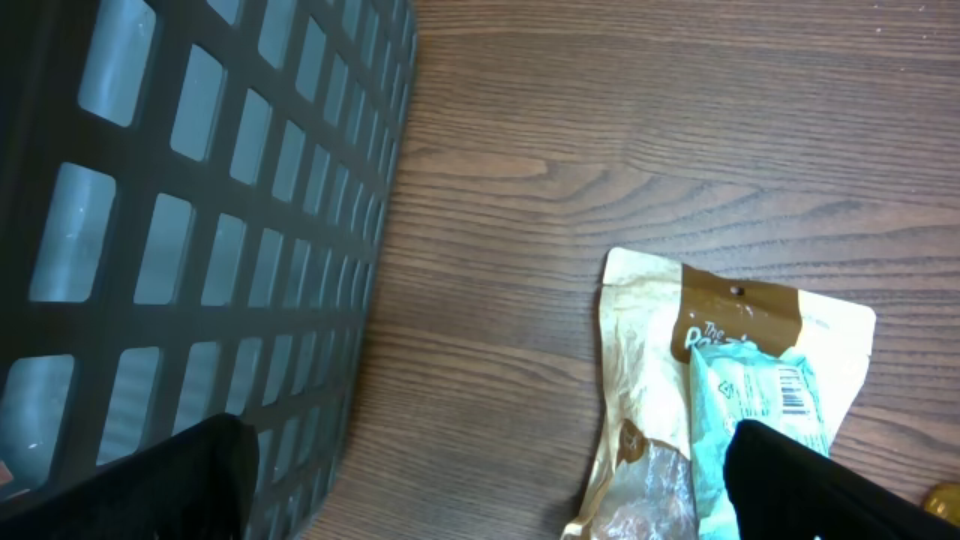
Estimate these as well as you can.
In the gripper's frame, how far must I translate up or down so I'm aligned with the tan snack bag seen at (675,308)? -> It's 6.6 centimetres down.
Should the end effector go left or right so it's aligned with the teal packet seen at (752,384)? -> From what I can see, right.
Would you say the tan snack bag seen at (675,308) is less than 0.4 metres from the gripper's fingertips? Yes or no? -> Yes
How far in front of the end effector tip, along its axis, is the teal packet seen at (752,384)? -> 12.5 centimetres from the fingertips.
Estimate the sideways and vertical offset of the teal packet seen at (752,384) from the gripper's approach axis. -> It's 13.8 centimetres right and 8.8 centimetres down in the gripper's frame.
